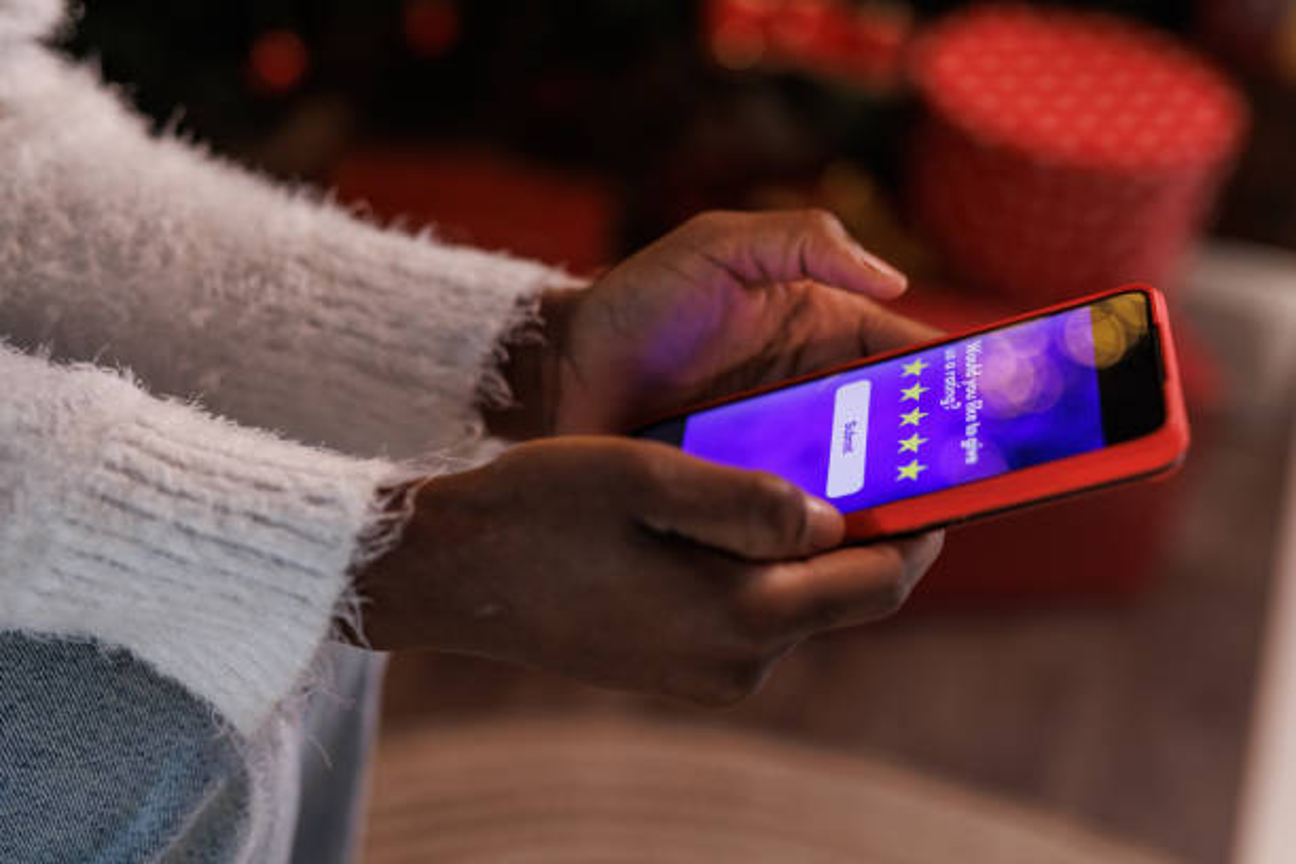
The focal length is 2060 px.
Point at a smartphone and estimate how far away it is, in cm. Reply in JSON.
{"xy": [964, 418], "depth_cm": 53.5}
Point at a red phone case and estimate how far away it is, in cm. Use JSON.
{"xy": [1042, 475], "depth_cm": 50.3}
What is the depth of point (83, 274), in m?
0.572
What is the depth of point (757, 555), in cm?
48.3
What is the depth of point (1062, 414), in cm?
51.6
